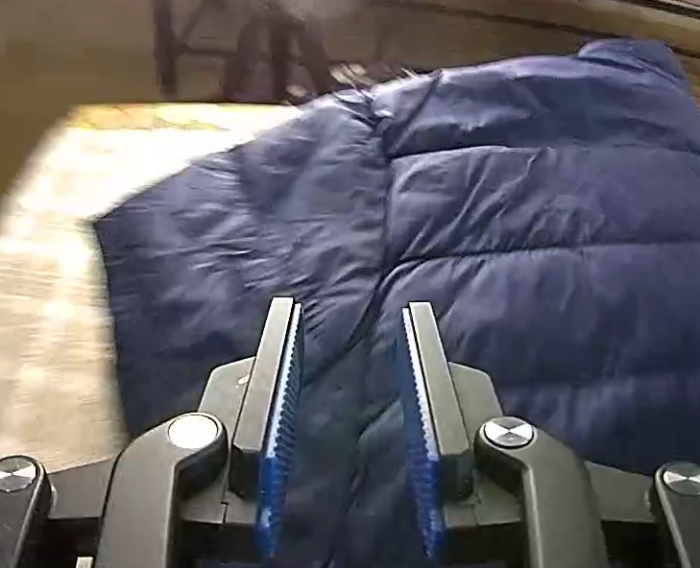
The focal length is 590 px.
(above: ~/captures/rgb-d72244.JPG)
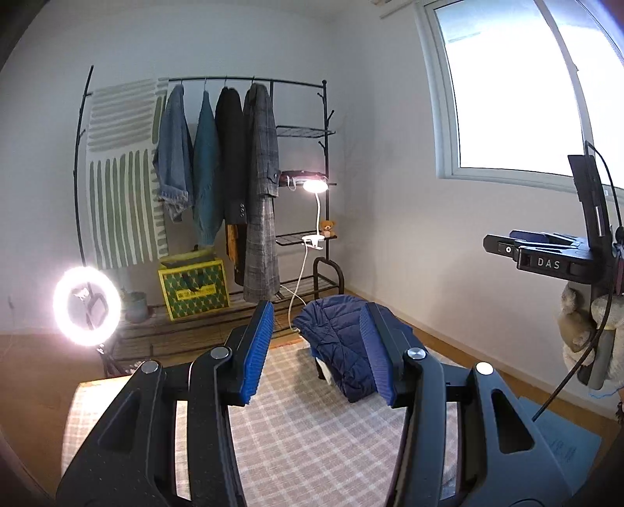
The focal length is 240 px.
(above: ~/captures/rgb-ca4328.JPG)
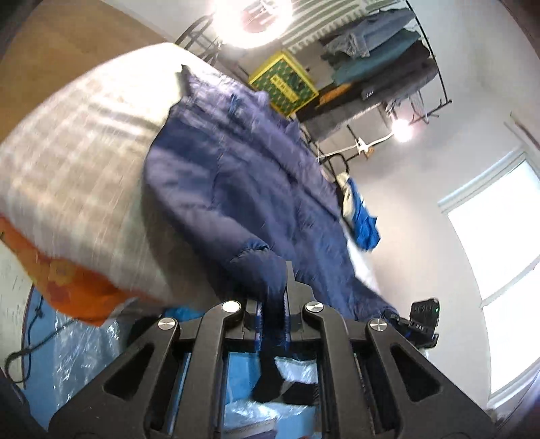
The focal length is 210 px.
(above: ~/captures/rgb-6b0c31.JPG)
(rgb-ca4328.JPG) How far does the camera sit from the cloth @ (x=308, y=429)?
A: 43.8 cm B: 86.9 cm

A

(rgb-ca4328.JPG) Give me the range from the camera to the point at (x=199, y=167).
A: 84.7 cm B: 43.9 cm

A

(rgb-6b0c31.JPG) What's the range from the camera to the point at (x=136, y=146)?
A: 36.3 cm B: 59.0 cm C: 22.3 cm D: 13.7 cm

C

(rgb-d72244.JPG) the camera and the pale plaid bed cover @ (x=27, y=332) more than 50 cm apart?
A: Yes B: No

B

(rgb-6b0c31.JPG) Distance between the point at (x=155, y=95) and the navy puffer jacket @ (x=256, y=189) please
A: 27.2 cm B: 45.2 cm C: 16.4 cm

A

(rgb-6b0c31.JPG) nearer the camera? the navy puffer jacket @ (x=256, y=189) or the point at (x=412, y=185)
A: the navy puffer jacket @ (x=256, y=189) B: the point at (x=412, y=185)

A

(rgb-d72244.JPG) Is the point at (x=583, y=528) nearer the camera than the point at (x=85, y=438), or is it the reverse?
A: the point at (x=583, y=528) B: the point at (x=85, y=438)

A

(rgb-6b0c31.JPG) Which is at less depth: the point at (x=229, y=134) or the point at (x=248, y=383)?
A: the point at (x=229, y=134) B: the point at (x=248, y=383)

A

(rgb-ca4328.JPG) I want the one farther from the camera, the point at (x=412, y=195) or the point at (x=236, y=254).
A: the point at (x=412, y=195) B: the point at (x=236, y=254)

A

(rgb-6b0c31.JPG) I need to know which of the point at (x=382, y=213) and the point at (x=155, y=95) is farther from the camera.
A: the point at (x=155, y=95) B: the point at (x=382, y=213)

B

